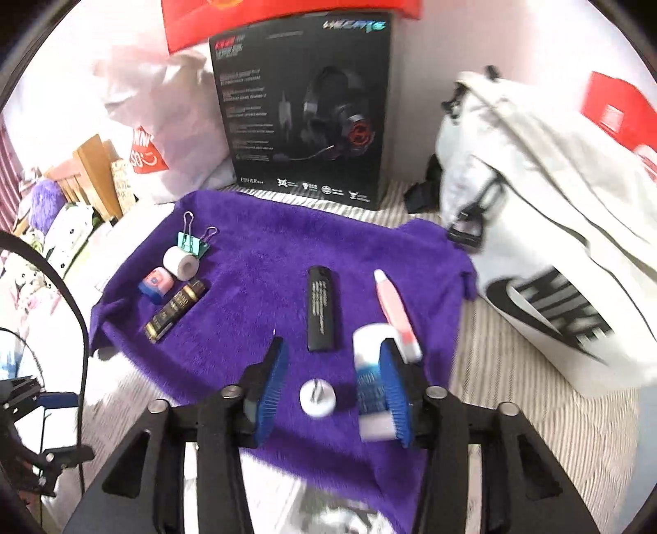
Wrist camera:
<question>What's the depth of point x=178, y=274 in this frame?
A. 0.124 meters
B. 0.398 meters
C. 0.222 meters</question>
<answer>C. 0.222 meters</answer>
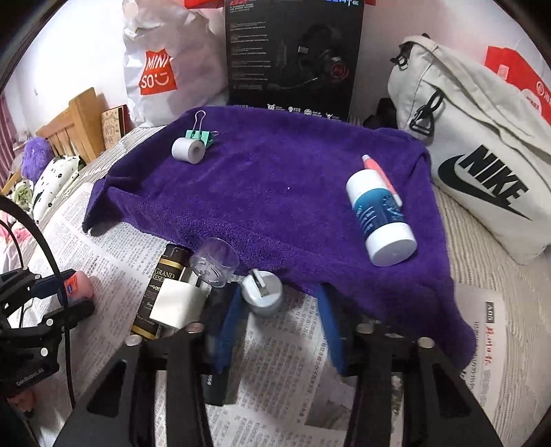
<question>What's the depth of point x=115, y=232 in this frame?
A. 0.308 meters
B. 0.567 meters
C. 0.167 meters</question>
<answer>C. 0.167 meters</answer>
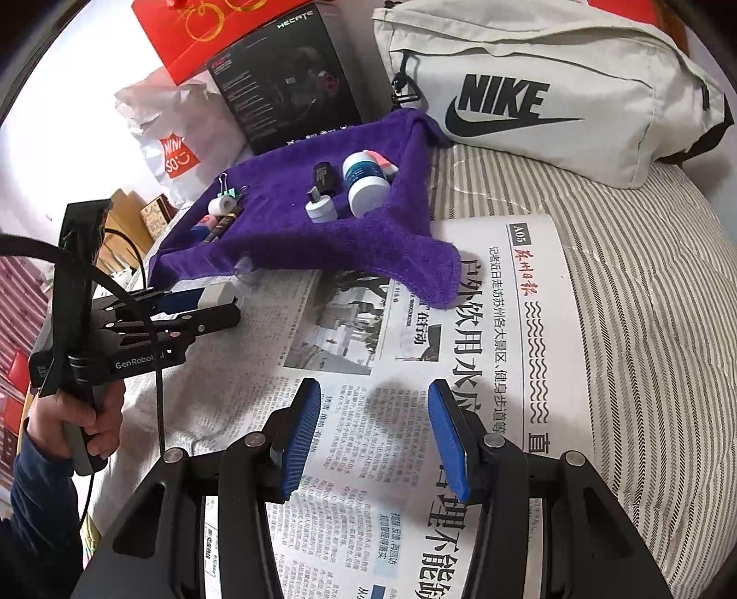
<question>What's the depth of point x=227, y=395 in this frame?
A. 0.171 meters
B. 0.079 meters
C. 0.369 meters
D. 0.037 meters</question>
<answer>A. 0.171 meters</answer>
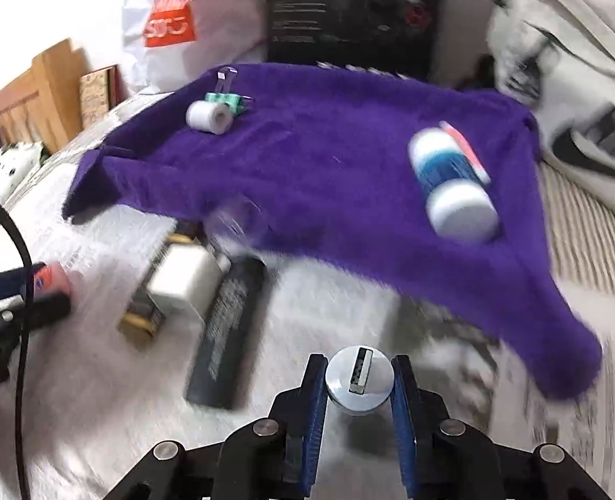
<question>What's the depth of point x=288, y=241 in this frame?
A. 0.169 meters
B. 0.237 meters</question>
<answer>A. 0.169 meters</answer>
